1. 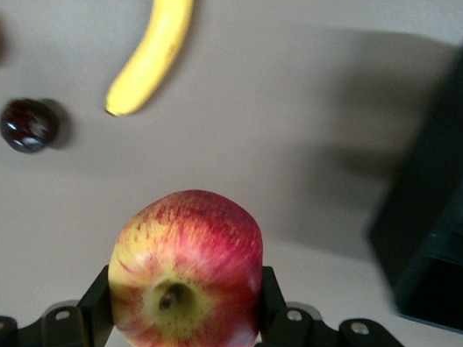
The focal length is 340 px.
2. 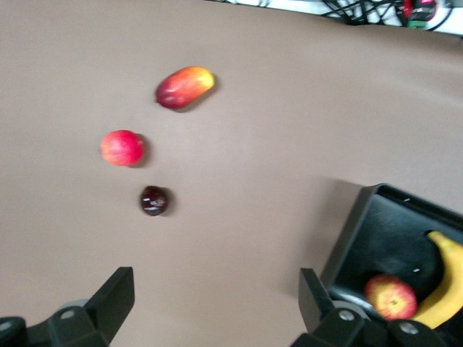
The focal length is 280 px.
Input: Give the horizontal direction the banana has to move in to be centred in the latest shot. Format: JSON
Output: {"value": "left"}
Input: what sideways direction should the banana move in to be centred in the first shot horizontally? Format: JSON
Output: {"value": "right"}
